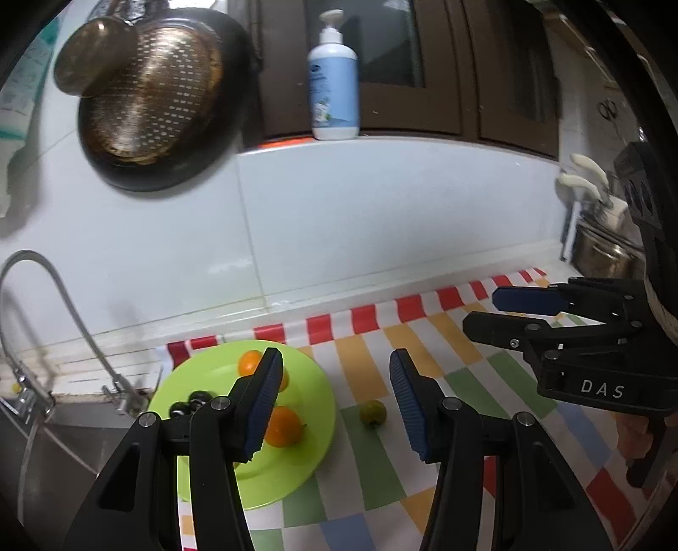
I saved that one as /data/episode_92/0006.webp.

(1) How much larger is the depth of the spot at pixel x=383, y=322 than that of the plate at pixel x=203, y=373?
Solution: Depth difference is 0.084 m.
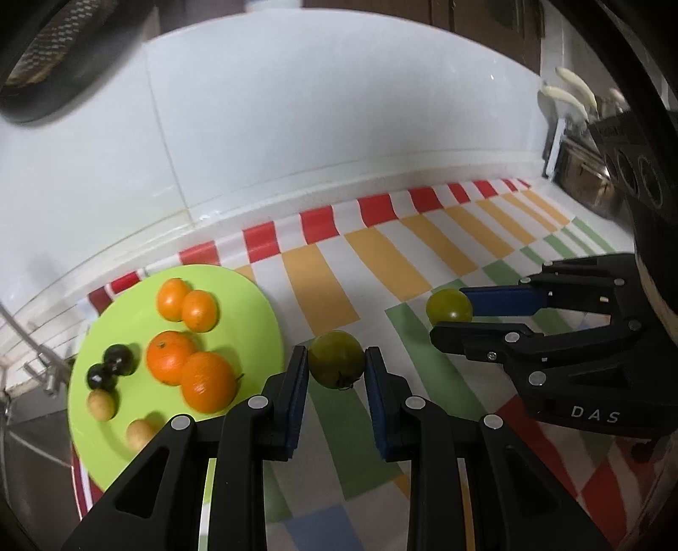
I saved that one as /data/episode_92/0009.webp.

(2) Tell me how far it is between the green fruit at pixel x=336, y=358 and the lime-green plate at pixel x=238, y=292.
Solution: That's roughly 0.122 m.
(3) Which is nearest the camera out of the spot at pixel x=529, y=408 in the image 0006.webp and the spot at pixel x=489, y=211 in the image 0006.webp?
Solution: It looks like the spot at pixel x=529, y=408 in the image 0006.webp is nearer.
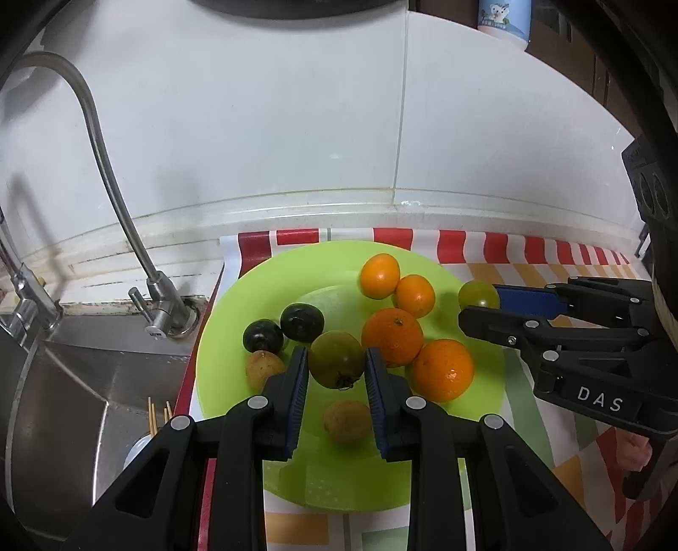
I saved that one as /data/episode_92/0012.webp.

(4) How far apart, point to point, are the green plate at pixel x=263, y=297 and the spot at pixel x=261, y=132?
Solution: Just about 0.143 m.
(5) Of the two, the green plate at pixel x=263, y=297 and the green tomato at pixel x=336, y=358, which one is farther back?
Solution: The farther one is the green plate.
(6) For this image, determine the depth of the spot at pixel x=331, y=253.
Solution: Roughly 0.235 m from the viewpoint.
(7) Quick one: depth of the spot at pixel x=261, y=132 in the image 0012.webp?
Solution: Estimated at 0.191 m.
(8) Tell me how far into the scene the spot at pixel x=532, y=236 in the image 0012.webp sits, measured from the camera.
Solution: Maybe 0.269 m.
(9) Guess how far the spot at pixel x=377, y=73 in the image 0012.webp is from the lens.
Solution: The depth is 0.159 m.
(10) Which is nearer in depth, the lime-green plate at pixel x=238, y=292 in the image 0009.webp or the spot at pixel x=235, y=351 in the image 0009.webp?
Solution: Closer: the spot at pixel x=235, y=351 in the image 0009.webp
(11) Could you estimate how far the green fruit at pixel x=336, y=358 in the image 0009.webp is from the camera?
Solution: 0.113 m, roughly.
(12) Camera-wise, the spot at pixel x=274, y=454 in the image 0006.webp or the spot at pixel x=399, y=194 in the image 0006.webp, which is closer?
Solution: It looks like the spot at pixel x=274, y=454 in the image 0006.webp is nearer.
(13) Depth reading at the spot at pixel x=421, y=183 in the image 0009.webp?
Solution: About 0.313 m from the camera.
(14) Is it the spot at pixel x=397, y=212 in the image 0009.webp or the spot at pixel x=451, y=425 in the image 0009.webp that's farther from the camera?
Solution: The spot at pixel x=397, y=212 in the image 0009.webp, by depth.
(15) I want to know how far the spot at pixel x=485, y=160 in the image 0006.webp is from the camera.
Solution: About 0.325 m from the camera.
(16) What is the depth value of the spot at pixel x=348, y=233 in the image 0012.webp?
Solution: Estimated at 0.250 m.
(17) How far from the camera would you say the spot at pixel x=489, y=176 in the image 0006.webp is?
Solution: Close to 0.341 m.
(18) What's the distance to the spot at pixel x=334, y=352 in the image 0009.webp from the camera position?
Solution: 0.114 m.
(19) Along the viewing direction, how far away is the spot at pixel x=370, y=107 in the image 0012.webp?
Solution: Roughly 0.183 m.
